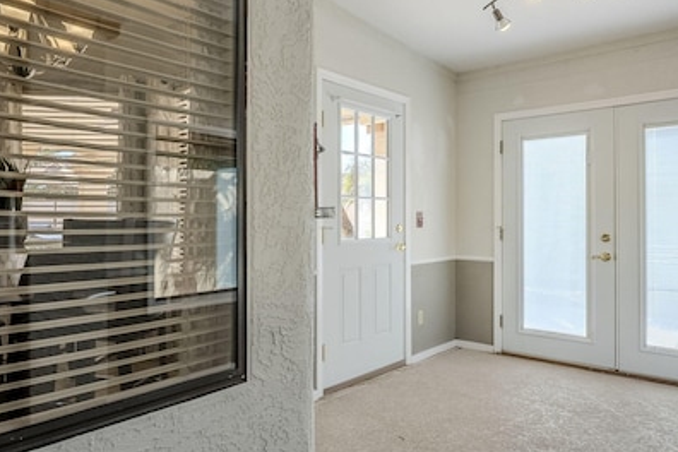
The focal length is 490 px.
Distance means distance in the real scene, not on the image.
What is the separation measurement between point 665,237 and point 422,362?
6.70 feet

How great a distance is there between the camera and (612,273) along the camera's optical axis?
362 centimetres

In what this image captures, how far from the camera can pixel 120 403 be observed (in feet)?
4.33

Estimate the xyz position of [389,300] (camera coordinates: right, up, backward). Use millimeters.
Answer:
(400, -575, -3814)

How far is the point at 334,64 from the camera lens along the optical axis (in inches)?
129

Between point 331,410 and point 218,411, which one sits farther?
point 331,410

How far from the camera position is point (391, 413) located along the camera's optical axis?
301cm

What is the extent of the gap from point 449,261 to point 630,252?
1.47 metres

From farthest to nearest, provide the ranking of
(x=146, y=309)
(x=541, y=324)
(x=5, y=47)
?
(x=541, y=324) → (x=146, y=309) → (x=5, y=47)

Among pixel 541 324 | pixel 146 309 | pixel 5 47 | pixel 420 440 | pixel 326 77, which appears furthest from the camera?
pixel 541 324

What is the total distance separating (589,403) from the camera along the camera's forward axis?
3.10 m

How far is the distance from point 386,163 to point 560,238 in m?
1.54

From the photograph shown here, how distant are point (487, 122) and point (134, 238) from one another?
3.57m

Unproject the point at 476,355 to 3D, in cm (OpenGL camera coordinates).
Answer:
(120, -111, -421)

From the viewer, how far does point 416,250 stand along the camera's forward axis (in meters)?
4.08

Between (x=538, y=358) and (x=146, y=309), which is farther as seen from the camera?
(x=538, y=358)

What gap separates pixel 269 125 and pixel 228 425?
0.96 meters

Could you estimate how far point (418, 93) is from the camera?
160 inches

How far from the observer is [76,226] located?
50.2 inches

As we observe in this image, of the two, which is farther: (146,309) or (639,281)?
(639,281)

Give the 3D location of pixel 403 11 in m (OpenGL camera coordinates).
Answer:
(0.44, 1.45, -3.28)

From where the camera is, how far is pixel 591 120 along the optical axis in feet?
12.1

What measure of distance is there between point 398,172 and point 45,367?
9.89ft
